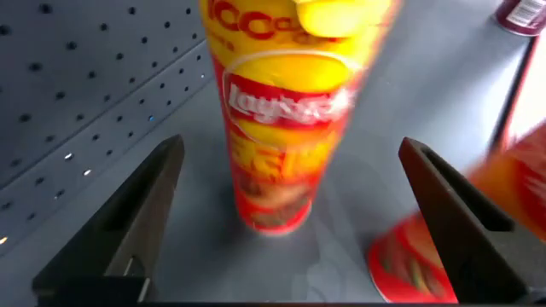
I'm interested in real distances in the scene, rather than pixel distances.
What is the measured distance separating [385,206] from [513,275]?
184 millimetres

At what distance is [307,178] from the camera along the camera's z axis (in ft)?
0.52

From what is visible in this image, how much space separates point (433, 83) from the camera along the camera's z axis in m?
0.33

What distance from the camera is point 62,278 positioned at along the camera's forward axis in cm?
6.4

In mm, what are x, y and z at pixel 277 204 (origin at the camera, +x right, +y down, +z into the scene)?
(2, 29, 180)

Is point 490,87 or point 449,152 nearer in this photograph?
point 449,152

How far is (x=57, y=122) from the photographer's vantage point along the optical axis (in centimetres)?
21.6

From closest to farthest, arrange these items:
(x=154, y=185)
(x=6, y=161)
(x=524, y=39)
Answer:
(x=154, y=185) → (x=6, y=161) → (x=524, y=39)

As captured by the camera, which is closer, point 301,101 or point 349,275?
point 301,101

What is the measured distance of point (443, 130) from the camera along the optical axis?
0.29 metres

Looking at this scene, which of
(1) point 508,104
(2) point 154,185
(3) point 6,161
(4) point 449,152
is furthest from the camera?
(1) point 508,104

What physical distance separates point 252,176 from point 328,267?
115 mm

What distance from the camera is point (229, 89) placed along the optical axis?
11.2 cm

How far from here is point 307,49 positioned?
86 mm

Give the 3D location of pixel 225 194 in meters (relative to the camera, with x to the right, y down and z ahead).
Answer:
(-0.045, 0.032, 0.254)

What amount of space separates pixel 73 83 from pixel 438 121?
337mm

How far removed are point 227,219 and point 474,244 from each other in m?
0.19

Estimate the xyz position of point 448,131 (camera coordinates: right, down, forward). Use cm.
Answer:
(18.0, -2.9, 29.0)

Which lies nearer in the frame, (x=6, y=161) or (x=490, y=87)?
(x=6, y=161)

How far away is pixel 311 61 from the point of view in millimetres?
90

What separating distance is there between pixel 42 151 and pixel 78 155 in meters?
0.03

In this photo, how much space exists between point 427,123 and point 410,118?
17 mm

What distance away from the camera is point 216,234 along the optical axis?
235mm
